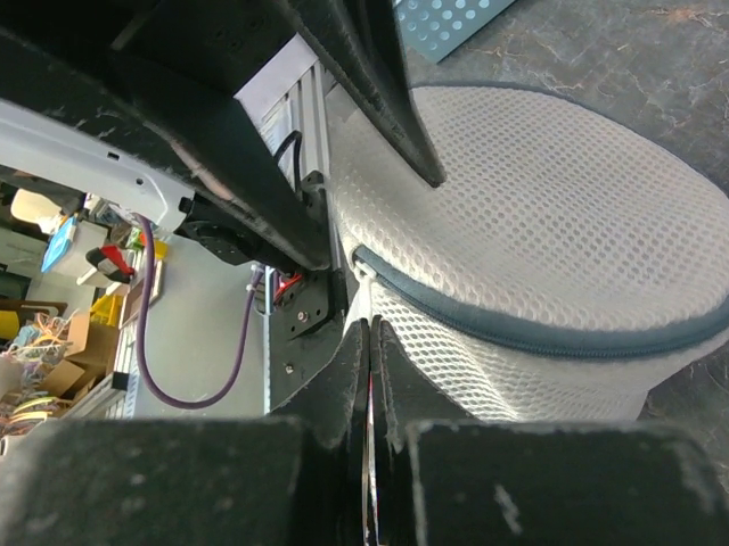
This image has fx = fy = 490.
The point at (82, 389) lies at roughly 2.851 metres from the camera.
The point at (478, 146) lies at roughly 0.178 metres from the camera.
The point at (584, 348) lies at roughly 0.137 metres from the camera.
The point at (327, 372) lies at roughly 0.101 metres from the camera.
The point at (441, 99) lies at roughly 0.191 metres from the camera.
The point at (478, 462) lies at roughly 0.032 metres from the camera.
